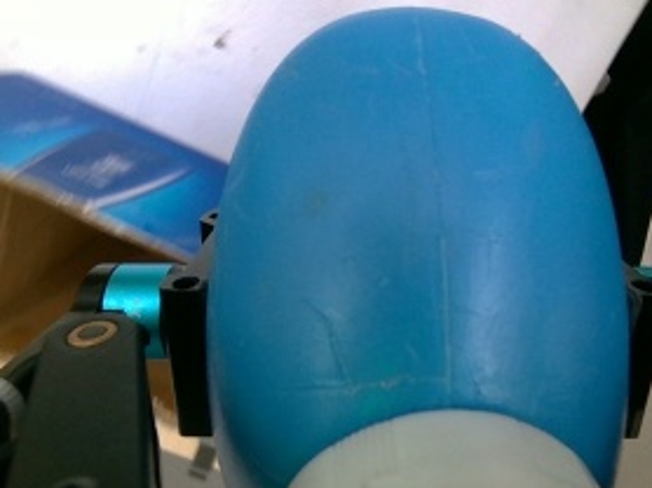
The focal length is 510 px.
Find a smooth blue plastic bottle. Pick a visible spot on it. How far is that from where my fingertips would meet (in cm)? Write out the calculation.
Where the fingertips would meet: pixel (390, 261), depth ≈ 11.4 cm
Smooth blue plastic bottle: pixel (413, 238), depth ≈ 6.7 cm
Ahead = object depth − fingertip depth = 6.7 − 11.4 = -4.7 cm
Right of the fingertips ≈ -0.1 cm
Down from the fingertips ≈ -0.6 cm
Total distance = √(ahead² + right² + down²) = √((-4.7)² + (-0.1)² + (-0.6)²) = 4.7 cm
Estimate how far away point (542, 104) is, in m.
0.078
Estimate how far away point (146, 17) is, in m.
0.362
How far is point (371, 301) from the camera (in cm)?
6.5
